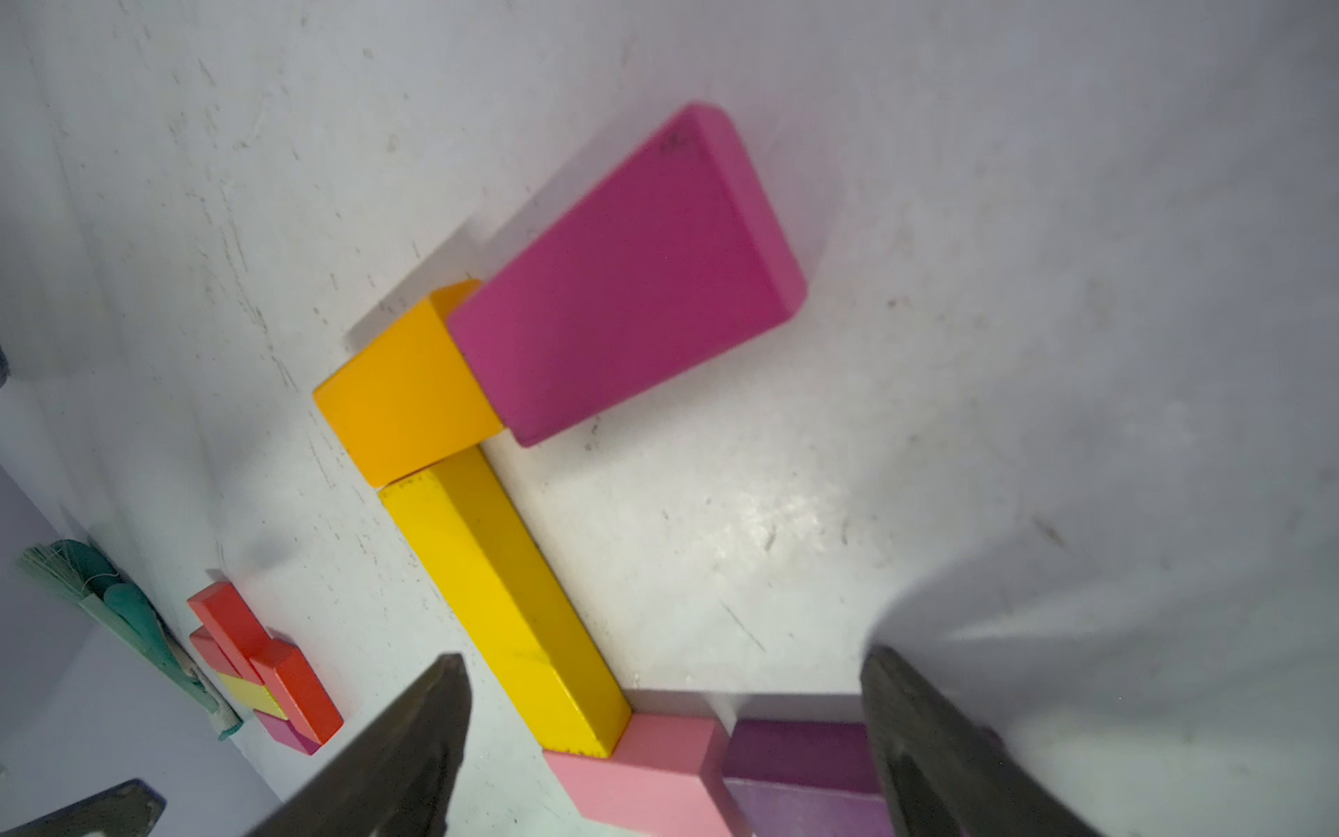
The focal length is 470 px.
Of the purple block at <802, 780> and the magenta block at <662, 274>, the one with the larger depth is the purple block.
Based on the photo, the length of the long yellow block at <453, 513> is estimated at 89 mm.
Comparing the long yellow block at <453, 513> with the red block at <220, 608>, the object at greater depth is the red block.
